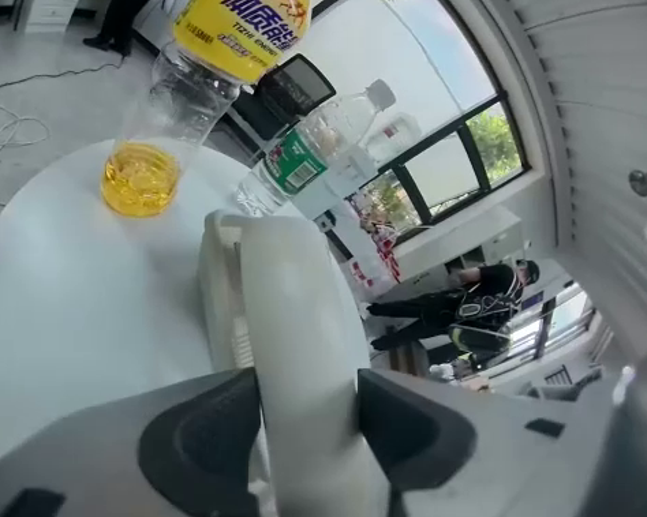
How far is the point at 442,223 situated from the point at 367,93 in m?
2.566

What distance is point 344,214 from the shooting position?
7.188ft

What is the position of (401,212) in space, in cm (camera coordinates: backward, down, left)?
(-245.5, -57.4, -97.1)

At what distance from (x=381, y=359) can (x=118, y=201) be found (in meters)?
2.357

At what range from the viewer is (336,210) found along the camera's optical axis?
2172 mm

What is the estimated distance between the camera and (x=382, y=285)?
2067 millimetres

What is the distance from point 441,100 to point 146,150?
2.648 m

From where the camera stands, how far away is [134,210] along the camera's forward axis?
129 mm

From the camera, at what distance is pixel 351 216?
219.1 cm

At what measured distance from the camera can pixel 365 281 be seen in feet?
6.739

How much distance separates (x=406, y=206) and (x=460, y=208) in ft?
2.250

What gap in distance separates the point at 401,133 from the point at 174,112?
6.005 feet

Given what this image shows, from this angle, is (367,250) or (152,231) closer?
(152,231)

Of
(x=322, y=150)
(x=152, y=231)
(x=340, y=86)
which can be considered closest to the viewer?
(x=152, y=231)

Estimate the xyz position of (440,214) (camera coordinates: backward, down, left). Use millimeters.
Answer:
(-2373, -545, -1447)

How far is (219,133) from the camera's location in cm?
152.4

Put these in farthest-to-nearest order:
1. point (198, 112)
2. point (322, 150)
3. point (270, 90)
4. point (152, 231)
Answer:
1. point (270, 90)
2. point (322, 150)
3. point (152, 231)
4. point (198, 112)

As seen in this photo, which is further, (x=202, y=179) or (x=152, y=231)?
(x=202, y=179)

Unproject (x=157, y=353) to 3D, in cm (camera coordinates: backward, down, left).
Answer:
(-10.7, 6.6, 11.3)

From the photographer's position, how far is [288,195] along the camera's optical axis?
0.844ft

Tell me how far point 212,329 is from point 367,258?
1876mm

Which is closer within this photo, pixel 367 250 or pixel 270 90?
pixel 270 90

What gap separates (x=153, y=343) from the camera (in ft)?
0.356
